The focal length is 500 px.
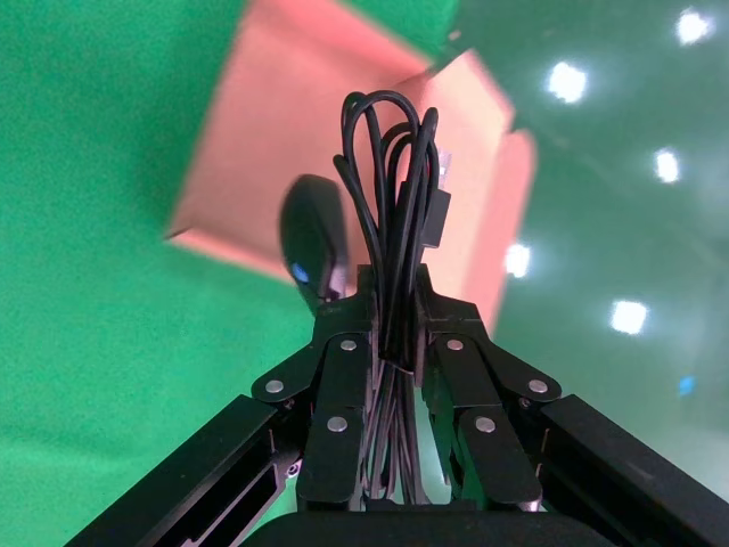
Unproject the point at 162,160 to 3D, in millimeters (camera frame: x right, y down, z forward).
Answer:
(-159, -89, 391)

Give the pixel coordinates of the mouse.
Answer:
(314,244)

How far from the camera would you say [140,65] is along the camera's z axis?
0.379 m

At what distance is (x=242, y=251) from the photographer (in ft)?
1.394

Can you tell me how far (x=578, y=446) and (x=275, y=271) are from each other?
0.373 meters

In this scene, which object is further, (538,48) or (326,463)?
(538,48)

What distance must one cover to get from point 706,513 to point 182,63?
42.7 cm

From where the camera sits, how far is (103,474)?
1.257 feet

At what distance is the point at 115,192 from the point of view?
37.6cm

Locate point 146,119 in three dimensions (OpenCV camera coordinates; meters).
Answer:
(-0.169, -0.119, 0.383)

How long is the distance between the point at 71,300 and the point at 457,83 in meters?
0.385

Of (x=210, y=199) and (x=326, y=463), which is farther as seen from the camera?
(x=210, y=199)

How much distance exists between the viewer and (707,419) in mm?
855

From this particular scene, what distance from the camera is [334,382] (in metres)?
0.101

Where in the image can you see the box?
(335, 147)

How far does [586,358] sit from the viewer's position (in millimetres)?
676

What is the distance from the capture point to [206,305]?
41.4 cm

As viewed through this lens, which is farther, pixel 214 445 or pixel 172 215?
pixel 172 215

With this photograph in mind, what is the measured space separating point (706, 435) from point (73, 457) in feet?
3.146
